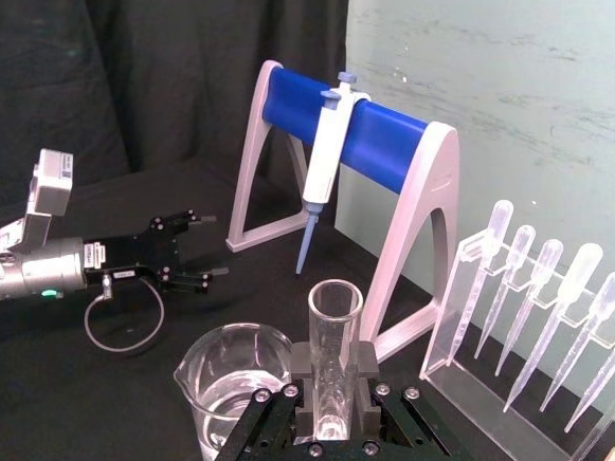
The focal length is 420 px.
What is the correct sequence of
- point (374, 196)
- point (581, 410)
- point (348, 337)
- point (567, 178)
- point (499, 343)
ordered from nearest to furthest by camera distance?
point (348, 337) < point (581, 410) < point (499, 343) < point (567, 178) < point (374, 196)

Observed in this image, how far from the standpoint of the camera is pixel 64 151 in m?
0.743

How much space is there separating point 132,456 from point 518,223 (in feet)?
2.282

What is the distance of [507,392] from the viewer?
458 millimetres

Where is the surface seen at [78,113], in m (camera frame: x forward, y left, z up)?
(0.724, 0.405, 0.207)

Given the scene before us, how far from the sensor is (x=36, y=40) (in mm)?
637

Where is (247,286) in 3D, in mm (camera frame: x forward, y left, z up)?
(589, 85, -78)

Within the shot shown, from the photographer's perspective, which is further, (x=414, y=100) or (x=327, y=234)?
(x=414, y=100)

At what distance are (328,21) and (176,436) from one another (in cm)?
77.5

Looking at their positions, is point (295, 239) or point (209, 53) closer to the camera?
point (295, 239)

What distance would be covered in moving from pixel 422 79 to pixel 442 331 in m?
0.555

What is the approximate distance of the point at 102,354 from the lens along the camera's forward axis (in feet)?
1.564

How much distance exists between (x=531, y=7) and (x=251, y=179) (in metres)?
0.492

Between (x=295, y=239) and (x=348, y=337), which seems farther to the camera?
(x=295, y=239)

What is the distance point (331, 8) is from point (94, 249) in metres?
0.655

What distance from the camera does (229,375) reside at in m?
0.401

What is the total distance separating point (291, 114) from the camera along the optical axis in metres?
0.512

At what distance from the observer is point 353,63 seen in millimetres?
929

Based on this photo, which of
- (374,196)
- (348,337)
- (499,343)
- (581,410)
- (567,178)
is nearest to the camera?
(348,337)

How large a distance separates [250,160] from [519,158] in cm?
46.0

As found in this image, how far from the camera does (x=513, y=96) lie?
68.5 cm

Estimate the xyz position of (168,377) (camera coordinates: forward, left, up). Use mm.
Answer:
(457, 153, -163)

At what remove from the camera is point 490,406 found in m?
0.441
